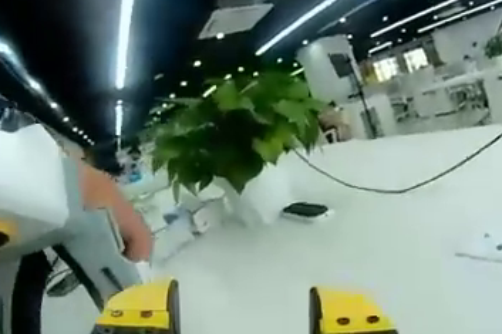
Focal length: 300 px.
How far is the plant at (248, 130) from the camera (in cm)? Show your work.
True span ≈ 34.0 cm
Edges: (154, 166), (323, 102)
Span in the image = √((323 − 154)² + (166 − 102)²) = 181 px
Depth = focal length × true span ÷ span in the image = 300 × 34.0 ÷ 181 = 56.4 cm
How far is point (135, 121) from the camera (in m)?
5.790
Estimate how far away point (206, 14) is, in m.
3.972
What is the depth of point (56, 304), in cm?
44.2
